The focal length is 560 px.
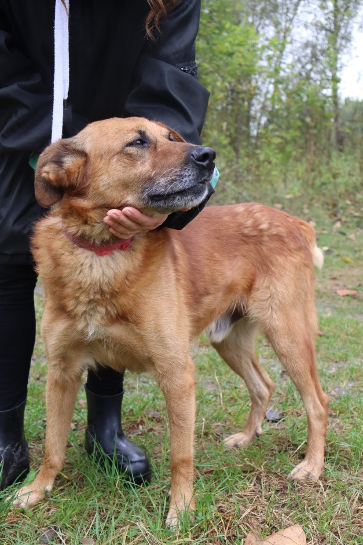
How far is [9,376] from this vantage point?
2.56m

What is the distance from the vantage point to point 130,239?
240 centimetres

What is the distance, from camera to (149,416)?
331 cm

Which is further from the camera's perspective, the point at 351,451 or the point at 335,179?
the point at 335,179

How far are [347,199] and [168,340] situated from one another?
9.28m

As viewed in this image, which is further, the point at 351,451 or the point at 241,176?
the point at 241,176

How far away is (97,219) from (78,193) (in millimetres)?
143

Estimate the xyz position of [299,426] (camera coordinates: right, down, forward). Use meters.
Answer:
(0.66, 0.86, 3.09)

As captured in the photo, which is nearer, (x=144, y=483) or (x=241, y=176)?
(x=144, y=483)

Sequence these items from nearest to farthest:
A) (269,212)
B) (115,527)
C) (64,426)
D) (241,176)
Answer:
(115,527) → (64,426) → (269,212) → (241,176)

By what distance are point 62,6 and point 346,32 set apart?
38.9 ft

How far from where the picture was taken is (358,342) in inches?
178

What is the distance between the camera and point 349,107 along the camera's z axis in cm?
1399

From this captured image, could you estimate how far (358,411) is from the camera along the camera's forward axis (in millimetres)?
3184

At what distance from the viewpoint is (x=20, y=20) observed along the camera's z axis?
2.29 meters

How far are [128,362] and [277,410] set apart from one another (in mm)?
1355

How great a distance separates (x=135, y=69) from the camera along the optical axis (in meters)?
2.51

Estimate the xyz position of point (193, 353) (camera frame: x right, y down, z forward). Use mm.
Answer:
(98, 645, 4414)

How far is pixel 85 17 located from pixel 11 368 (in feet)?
5.18

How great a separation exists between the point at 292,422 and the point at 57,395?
1395mm

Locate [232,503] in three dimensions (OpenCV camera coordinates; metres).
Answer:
(0.22, 0.99, 2.35)

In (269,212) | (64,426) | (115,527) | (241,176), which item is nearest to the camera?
(115,527)

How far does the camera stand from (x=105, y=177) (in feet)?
7.81
